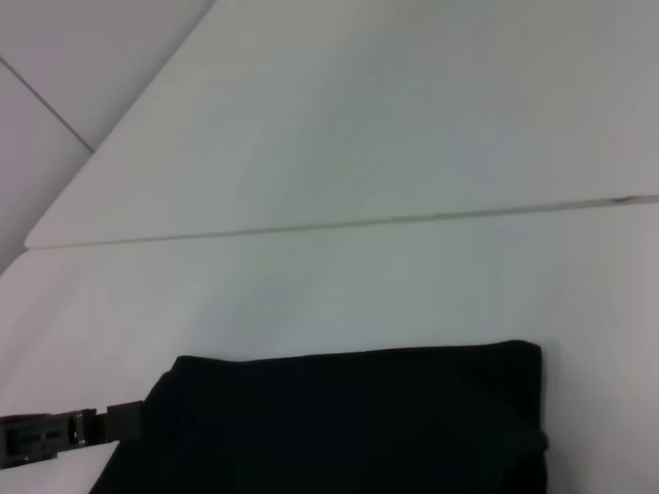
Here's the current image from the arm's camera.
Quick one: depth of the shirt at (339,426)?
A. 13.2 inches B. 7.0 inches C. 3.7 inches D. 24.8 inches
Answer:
A
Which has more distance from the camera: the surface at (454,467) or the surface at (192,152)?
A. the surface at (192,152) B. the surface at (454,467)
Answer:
A
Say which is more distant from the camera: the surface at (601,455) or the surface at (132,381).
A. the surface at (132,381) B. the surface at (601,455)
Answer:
A
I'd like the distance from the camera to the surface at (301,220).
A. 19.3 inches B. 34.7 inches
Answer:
A
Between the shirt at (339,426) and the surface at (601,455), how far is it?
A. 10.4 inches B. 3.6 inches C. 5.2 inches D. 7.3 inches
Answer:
C
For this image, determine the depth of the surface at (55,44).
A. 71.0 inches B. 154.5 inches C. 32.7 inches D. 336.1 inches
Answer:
C
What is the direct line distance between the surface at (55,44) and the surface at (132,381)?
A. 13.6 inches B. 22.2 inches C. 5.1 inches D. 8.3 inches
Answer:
B
